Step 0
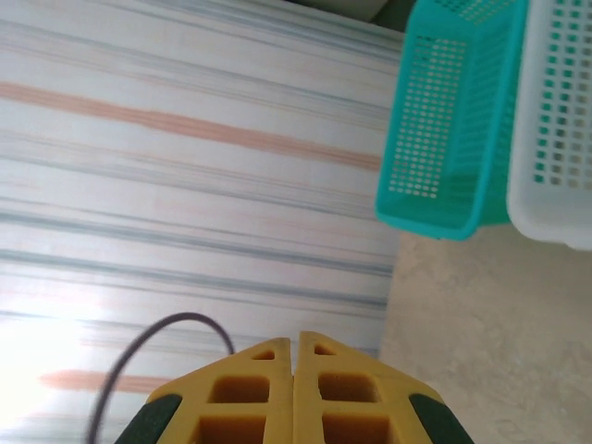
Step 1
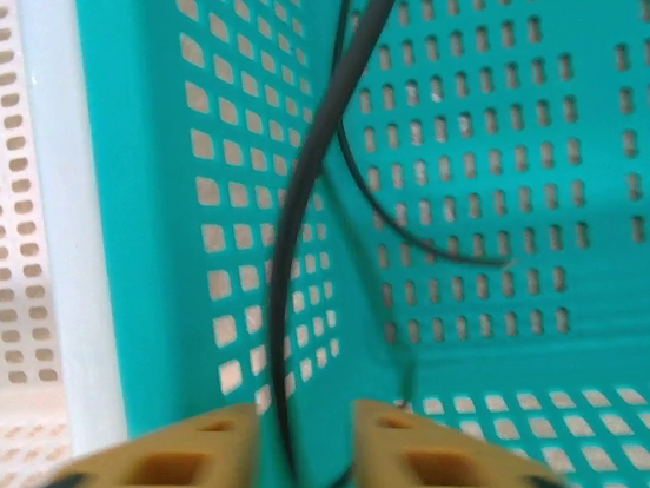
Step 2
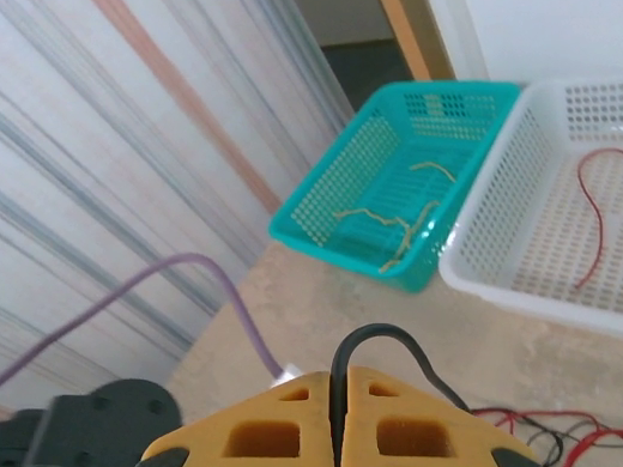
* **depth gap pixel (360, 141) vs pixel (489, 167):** 225 mm
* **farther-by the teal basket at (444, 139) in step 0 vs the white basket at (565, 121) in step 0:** 278 mm
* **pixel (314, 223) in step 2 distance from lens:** 758 mm
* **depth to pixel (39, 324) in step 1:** 199 mm
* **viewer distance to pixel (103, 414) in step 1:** 87 mm
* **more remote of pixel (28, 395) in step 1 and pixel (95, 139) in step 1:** pixel (28, 395) in step 1
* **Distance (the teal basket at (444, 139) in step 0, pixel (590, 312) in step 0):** 334 mm
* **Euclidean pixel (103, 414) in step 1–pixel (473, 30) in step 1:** 170 mm
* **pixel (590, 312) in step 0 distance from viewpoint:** 337 mm
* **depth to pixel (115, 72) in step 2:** 695 mm
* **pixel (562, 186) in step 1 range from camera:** 170 mm
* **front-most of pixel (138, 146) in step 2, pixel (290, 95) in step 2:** pixel (138, 146) in step 2
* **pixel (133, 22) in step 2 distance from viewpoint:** 697 mm
